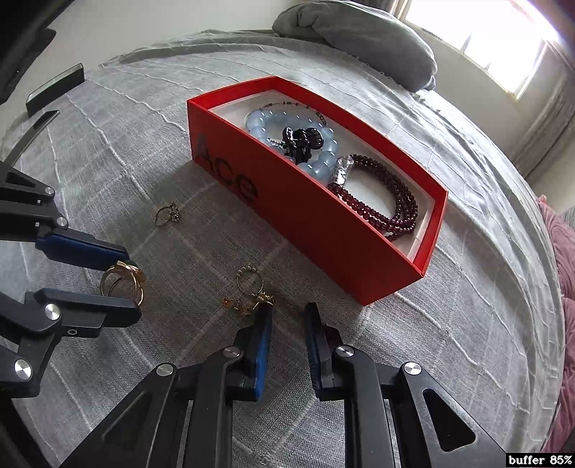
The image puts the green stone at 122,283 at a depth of 10.7 centimetres.
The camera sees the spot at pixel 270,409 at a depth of 9.7 centimetres.
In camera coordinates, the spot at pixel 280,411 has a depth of 9.8 centimetres.
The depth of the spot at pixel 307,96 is 15.2 centimetres.
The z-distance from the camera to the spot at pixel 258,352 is 8.0 centimetres.
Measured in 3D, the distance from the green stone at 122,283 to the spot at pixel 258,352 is 9.7 centimetres.
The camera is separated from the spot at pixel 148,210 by 13.5 centimetres.
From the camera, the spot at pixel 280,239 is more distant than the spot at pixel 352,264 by 2.7 centimetres.
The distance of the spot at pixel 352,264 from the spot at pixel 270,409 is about 9.2 centimetres.
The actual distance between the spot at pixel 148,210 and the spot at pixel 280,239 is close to 9.9 centimetres.
